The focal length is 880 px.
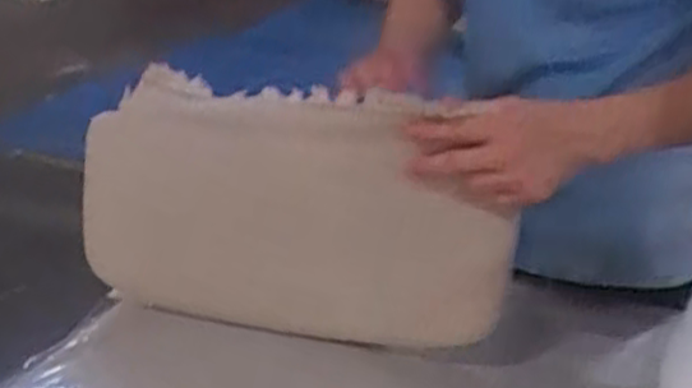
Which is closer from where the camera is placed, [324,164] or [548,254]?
[324,164]

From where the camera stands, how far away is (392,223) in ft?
2.764

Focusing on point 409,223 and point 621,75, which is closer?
point 409,223

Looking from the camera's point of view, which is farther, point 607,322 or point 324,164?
point 607,322

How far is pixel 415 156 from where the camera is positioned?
78.7 centimetres

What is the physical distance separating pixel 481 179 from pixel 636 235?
307 millimetres

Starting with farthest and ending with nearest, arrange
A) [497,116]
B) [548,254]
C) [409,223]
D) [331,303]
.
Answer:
[548,254] > [331,303] > [409,223] > [497,116]

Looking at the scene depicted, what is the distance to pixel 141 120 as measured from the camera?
3.035 feet

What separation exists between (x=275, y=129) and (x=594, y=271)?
426 millimetres

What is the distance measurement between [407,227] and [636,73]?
0.316 m

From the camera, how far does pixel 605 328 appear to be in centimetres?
94.8

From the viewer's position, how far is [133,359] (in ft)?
3.023

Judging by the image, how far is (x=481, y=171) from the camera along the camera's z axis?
77.0 centimetres

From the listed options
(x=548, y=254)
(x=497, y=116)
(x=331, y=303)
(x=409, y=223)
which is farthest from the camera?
(x=548, y=254)

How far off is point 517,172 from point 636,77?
26.8 cm

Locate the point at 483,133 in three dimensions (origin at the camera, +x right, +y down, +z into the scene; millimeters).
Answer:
(117, -52, 751)

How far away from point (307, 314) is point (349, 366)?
7.2cm

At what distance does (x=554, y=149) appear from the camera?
74.1 centimetres

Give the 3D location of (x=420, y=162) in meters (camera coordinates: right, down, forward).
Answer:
(0.067, -0.028, 0.788)

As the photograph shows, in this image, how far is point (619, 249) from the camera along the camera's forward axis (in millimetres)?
1012

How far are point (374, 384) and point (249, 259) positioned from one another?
18.7 centimetres

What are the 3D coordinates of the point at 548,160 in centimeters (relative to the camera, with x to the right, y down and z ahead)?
(17.1, -2.9, 74.8)

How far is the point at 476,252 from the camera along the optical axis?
2.698 feet
